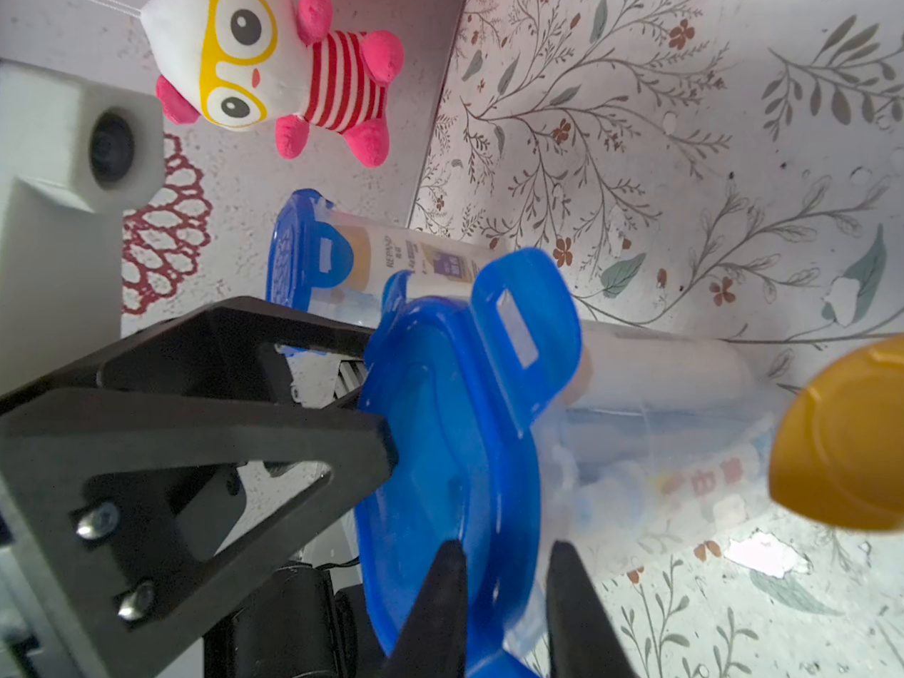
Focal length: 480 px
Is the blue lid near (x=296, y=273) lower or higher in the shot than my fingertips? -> Higher.
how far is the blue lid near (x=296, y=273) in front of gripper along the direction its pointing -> 0.166 metres.
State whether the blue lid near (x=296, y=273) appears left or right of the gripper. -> Left.
